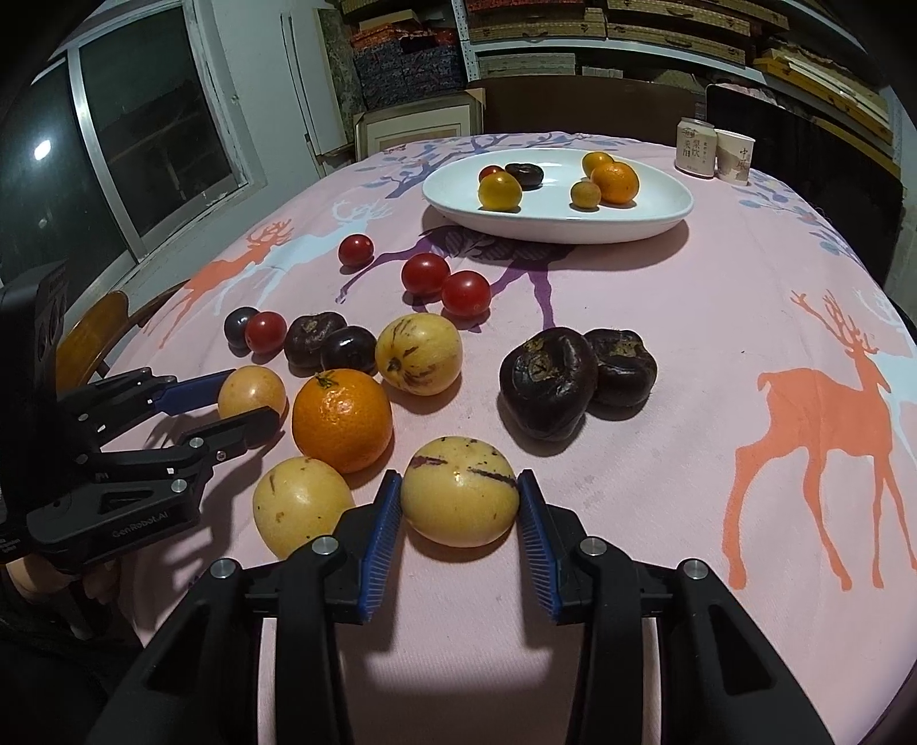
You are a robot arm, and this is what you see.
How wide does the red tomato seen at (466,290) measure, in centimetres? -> 2.8 centimetres
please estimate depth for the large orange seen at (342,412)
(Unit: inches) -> 5.2 inches
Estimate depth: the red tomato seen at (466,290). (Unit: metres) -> 0.193 metres
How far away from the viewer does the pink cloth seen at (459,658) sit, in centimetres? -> 9.3 centimetres
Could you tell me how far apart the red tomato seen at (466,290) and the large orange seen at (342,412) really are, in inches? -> 4.0 inches
